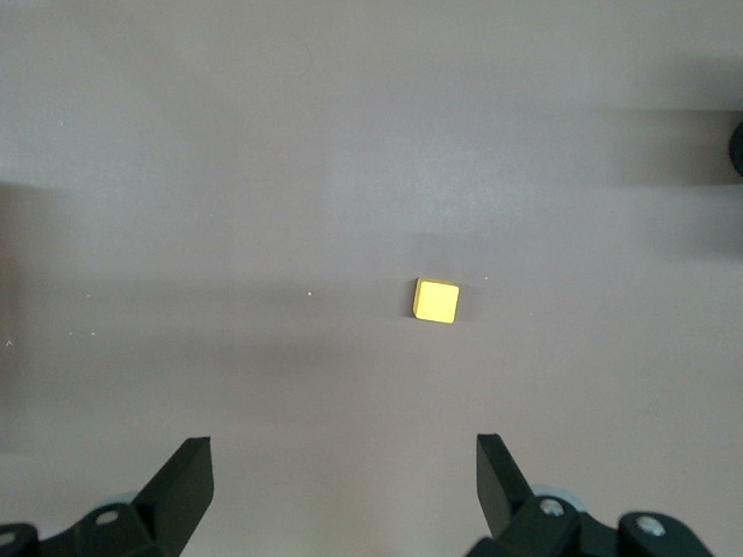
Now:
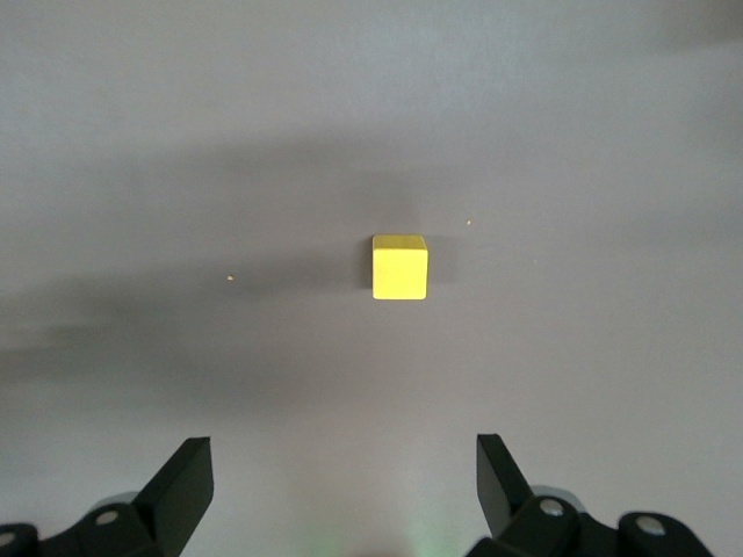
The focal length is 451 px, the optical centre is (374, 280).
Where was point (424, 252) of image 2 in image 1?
[456, 288]
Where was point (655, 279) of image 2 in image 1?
[615, 338]
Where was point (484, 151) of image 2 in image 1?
[501, 230]
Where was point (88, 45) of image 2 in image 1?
[260, 128]
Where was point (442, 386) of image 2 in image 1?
[453, 405]
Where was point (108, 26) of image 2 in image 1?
[276, 119]
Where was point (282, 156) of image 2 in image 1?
[367, 213]
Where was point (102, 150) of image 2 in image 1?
[247, 191]
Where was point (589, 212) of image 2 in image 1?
[569, 282]
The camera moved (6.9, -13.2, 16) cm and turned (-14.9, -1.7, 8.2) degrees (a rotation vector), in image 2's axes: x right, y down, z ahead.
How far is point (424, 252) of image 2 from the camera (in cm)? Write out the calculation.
In image 1: (456, 288)
Lens distortion: small
Corrected for the turn = (456, 288) rotated by (14.9, 1.7, -8.2) degrees = (465, 155)
Parallax in y = 155 - 252 = -97 px
Pixels from centre = 155 - 280 = -125 px
Depth = (focal length * move down - pixels from centre * move ahead) / parallax = (451 * (-13.2) - (-125) * 16) / (-97) = (-5953.2 - (-2000)) / (-97) = -3953.2 / (-97) = 40.8 cm
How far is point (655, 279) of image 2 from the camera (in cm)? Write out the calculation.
In image 1: (615, 338)
Lens distortion: small
Corrected for the turn = (615, 338) rotated by (14.9, 1.7, -8.2) degrees = (633, 183)
Parallax in y = 183 - 279 = -96 px
Pixels from centre = 183 - 280 = -97 px
Depth = (focal length * move down - pixels from centre * move ahead) / parallax = (451 * (-13.2) - (-97) * 16) / (-96) = (-5953.2 - (-1552)) / (-96) = -4401.2 / (-96) = 45.8 cm
